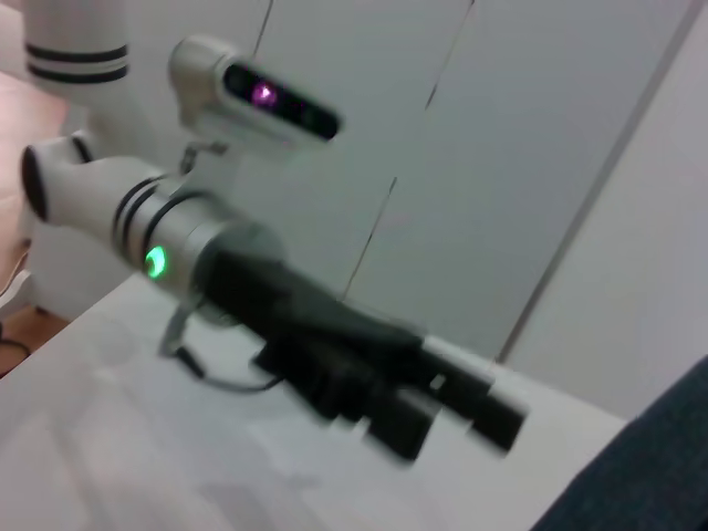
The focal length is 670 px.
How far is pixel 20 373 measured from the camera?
0.42 m

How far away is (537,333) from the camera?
53.03 inches

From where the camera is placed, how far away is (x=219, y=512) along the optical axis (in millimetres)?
385

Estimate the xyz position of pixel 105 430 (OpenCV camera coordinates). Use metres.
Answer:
(-0.153, 0.097, 0.404)

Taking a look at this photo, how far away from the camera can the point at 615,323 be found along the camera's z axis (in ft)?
3.39

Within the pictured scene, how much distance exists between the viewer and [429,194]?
1389mm

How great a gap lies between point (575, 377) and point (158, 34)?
1.06m

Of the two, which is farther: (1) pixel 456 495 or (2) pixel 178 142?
(2) pixel 178 142

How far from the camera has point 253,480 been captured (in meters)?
0.42

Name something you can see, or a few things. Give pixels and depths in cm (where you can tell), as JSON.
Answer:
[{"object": "bag", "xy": [653, 465]}, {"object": "desk", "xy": [133, 443], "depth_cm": 40.5}]

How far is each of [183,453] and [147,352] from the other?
0.343ft

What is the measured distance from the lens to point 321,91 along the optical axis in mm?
1354

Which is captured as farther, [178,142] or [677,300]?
[178,142]

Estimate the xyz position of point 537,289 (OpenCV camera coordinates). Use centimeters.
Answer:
(37.1, 4.4, 141.4)

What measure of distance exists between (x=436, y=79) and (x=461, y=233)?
31.8 cm

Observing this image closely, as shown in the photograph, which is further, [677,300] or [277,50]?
[277,50]

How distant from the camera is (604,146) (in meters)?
1.32

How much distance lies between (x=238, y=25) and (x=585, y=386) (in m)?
0.94
